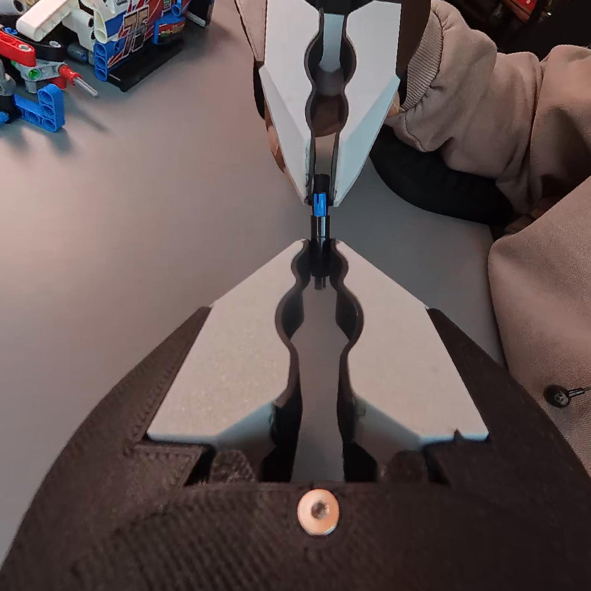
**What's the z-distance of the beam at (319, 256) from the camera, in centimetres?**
14.0 cm from the camera.

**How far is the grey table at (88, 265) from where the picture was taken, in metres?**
0.163 m, roughly.

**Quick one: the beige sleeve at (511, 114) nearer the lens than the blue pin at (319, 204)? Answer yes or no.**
No.

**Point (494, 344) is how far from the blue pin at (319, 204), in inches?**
It comes to 7.6 in.

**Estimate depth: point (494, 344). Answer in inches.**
Maybe 9.9 in.

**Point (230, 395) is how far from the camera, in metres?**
Its depth is about 0.074 m.

